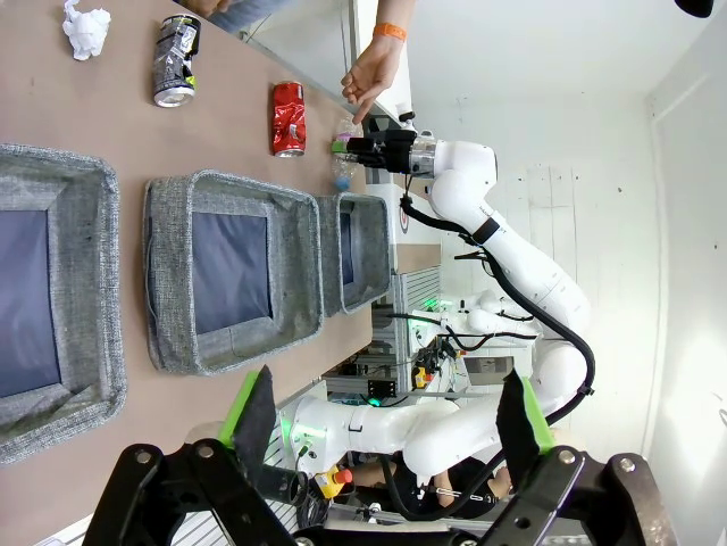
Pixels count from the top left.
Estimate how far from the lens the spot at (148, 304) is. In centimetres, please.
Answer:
Somewhere near 41.1 centimetres.
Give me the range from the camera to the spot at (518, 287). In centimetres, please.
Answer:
I'd say 69.5 centimetres.
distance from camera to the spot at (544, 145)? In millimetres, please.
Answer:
Estimated at 3246 millimetres.
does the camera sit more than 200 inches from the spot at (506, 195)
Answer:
No.
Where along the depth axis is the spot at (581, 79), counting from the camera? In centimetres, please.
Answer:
275.9 centimetres or so.
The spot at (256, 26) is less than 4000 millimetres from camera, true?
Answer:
Yes.
